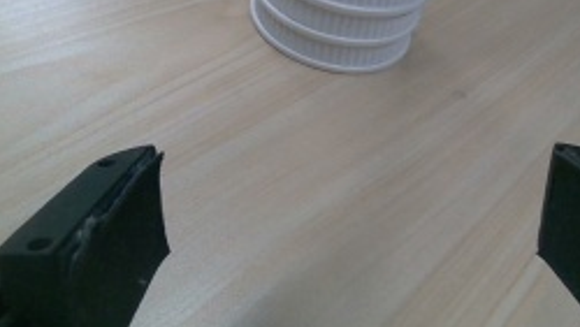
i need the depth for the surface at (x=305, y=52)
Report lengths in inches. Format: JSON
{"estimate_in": 8.4}
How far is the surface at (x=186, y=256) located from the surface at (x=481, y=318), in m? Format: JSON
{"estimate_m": 0.093}
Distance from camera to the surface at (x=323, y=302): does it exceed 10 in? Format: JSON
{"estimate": false}
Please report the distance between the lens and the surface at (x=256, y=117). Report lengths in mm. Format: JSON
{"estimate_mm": 195}
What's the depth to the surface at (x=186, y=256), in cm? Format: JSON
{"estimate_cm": 15.4}
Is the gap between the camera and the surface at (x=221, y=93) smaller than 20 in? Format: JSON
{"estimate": true}
